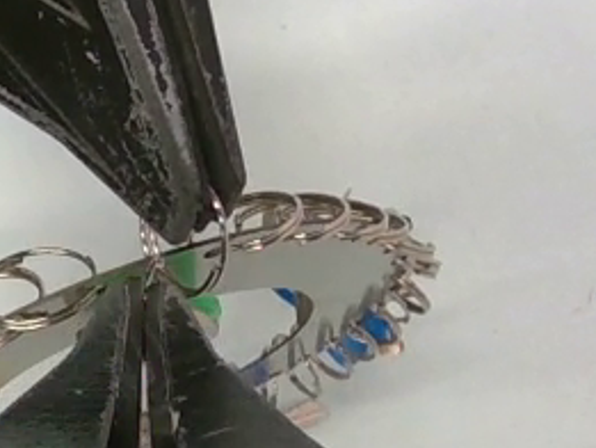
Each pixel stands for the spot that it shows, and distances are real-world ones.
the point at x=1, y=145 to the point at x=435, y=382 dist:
0.193 metres
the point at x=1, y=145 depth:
0.351 metres
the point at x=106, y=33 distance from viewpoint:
0.135 metres
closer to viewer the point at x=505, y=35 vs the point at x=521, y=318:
the point at x=521, y=318
